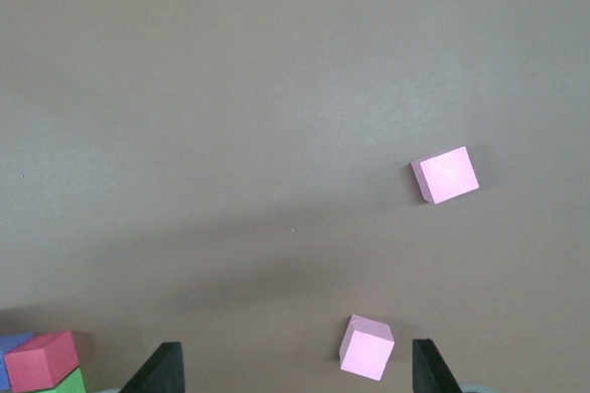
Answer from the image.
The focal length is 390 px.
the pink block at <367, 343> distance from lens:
539 mm
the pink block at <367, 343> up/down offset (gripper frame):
down 177 mm
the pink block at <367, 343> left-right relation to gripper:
right
